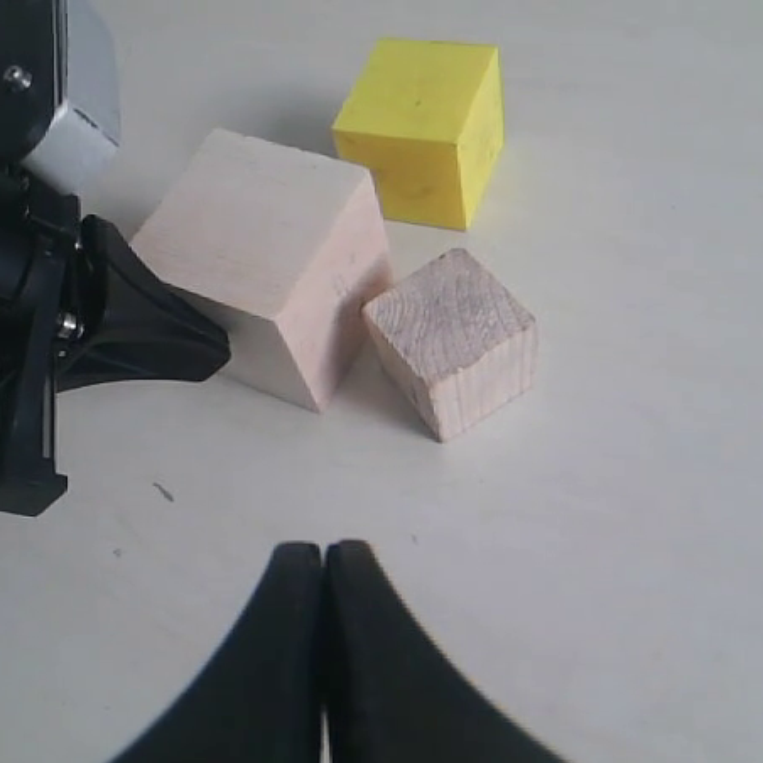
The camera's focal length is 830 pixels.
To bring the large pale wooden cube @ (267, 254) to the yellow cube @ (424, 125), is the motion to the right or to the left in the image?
right
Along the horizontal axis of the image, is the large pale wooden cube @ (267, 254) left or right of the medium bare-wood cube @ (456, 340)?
left
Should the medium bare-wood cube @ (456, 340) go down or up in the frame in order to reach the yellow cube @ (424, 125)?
up
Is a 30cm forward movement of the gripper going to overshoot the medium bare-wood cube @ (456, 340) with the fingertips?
yes
